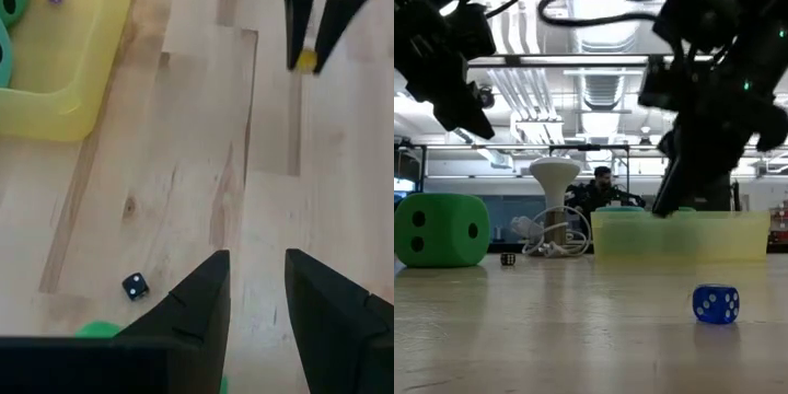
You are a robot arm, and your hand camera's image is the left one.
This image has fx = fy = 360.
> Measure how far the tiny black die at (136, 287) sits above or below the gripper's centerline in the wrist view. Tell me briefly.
Around 7.4 centimeters down, I think.
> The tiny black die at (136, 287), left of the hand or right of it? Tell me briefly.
Should be left.
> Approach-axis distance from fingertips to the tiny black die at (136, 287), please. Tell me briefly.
9.8 centimeters in the pointing direction.
